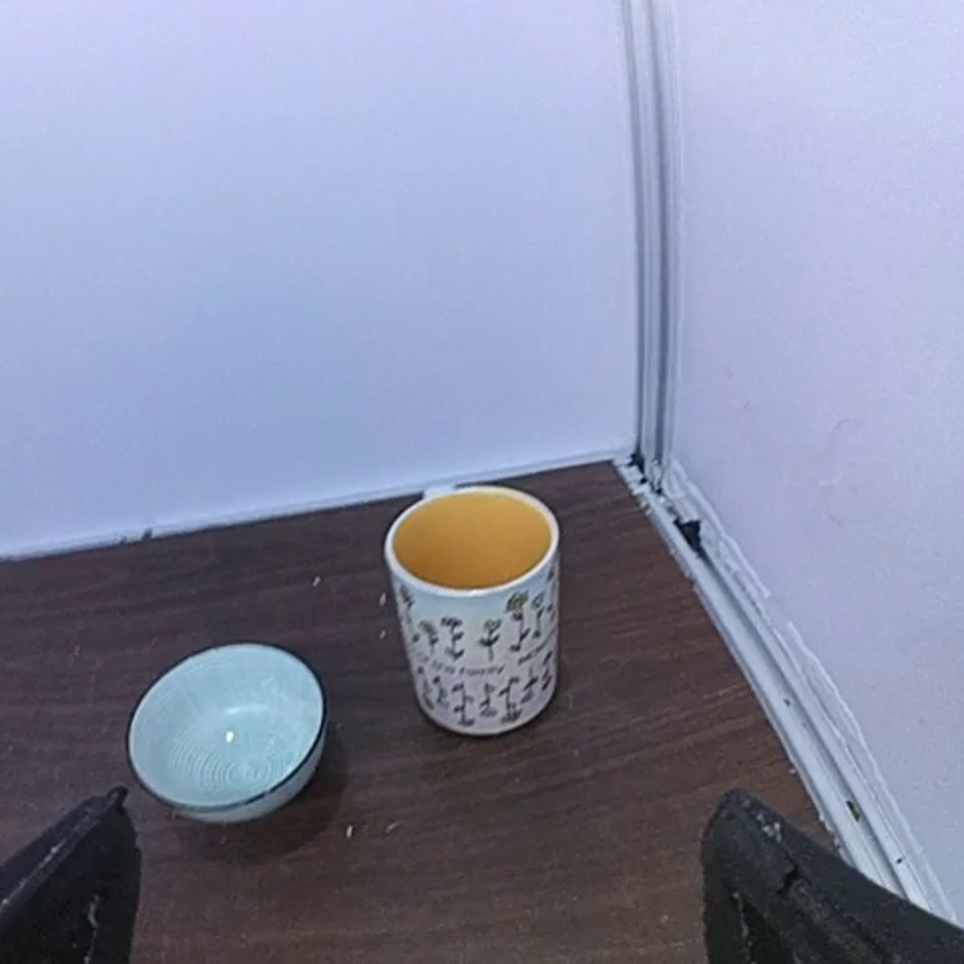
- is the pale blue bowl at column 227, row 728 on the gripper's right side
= No.
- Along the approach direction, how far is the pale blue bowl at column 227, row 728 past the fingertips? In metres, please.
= 0.223
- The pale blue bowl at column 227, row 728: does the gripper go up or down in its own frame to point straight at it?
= down
